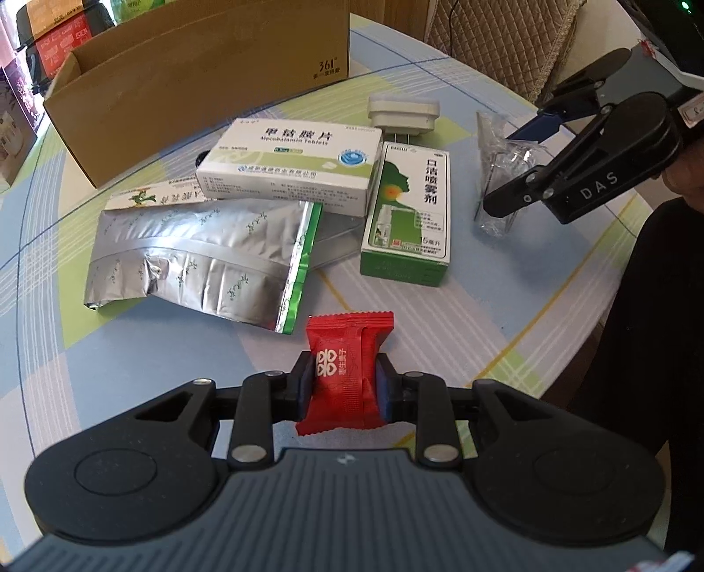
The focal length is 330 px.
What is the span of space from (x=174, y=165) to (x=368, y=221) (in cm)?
22.1

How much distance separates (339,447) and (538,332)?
0.156m

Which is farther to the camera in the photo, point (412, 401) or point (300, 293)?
point (300, 293)

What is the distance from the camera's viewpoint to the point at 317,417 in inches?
5.42

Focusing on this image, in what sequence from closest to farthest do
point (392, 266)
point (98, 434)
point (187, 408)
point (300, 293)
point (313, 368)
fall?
1. point (98, 434)
2. point (187, 408)
3. point (313, 368)
4. point (300, 293)
5. point (392, 266)

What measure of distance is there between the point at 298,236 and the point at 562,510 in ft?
0.599

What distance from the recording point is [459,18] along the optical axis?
674mm

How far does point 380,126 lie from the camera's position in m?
0.262

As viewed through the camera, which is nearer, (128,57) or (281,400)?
(281,400)

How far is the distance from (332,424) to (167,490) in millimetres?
102

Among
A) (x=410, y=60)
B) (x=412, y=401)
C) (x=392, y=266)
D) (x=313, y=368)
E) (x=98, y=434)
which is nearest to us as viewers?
(x=98, y=434)

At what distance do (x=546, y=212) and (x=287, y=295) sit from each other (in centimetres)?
24.2

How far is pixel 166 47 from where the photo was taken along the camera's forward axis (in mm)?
208

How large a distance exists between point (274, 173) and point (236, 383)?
0.133 metres

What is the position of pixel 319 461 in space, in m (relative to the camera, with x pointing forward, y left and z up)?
(0.058, 0.005, -0.036)

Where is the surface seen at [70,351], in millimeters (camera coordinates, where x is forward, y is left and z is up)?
(190, 221, -58)

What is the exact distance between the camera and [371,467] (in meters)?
0.057

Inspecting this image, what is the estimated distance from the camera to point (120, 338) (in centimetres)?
19.8

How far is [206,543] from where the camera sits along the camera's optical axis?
3.5 centimetres

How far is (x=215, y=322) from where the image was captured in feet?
0.679

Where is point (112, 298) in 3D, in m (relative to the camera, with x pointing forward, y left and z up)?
(0.169, 0.147, -0.012)

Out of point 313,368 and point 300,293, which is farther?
point 300,293

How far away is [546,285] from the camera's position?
0.728ft
